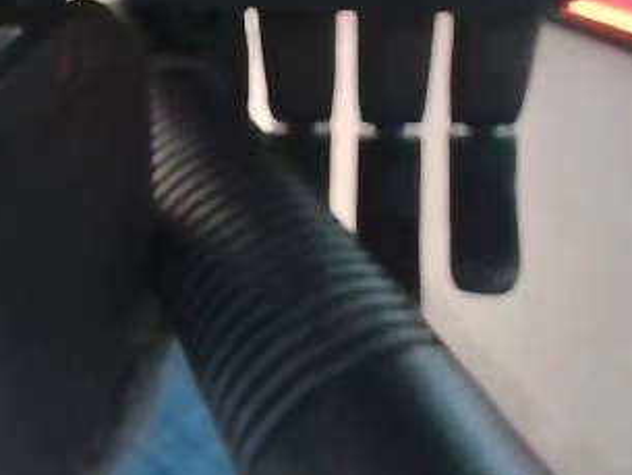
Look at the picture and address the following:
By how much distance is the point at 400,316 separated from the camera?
0.237 feet

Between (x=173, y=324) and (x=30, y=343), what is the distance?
1.8 cm

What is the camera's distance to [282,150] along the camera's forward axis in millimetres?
102

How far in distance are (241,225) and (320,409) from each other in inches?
0.99

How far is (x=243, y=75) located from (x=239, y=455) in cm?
6.0

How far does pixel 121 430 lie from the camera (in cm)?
8.3

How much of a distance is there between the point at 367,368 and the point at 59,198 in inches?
1.45

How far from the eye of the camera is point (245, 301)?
73 millimetres

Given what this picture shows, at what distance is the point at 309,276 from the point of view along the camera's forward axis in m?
0.074

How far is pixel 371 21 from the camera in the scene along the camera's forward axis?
10.3 cm

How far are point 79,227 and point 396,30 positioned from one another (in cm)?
6.4

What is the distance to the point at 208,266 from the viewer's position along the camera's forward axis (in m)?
0.076

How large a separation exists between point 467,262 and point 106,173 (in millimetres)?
77

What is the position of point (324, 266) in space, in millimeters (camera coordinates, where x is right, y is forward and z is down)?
(1, 75, 3)

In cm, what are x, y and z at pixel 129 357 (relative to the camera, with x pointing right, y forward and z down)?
(-2.4, 8.0, 1.5)

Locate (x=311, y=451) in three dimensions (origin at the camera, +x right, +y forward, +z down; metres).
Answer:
(0.000, 0.064, 0.022)

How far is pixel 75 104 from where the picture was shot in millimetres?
61

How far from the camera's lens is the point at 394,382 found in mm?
66
